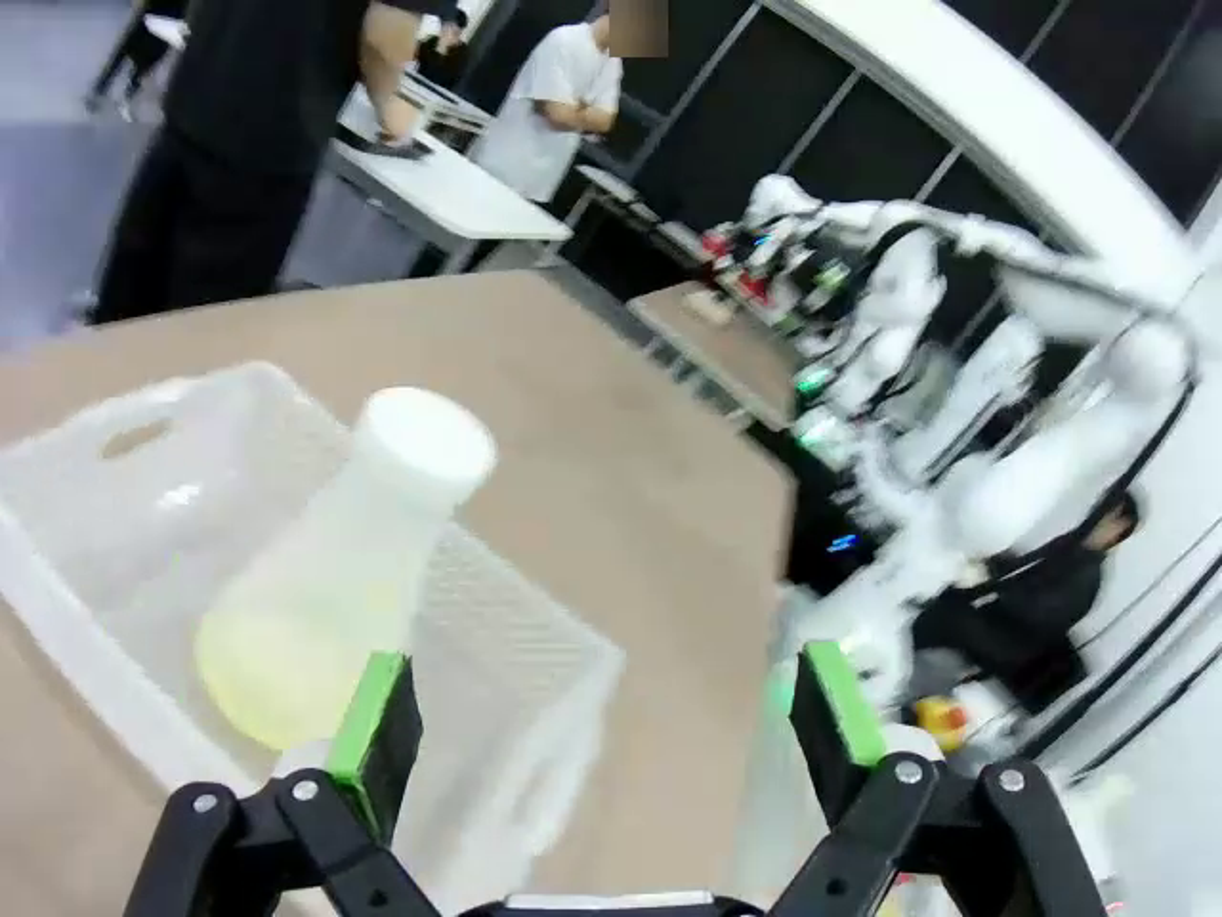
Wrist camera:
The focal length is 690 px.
Q: Width of the white cap please. A rough figure will do.
A: 53 millimeters
